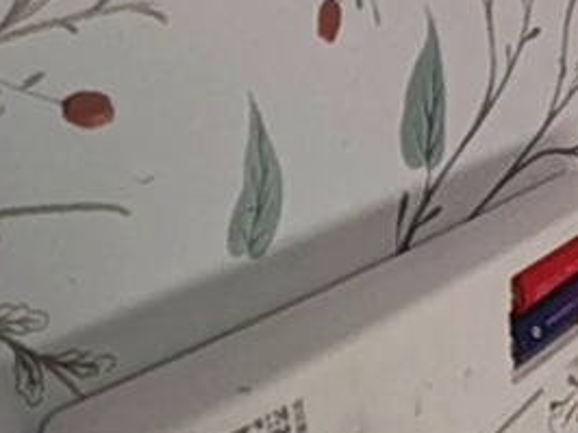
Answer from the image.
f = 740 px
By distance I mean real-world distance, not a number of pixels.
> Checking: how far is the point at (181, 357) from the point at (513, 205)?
8.2 cm
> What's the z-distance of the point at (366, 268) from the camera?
14.3 cm
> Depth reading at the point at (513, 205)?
15.9 cm
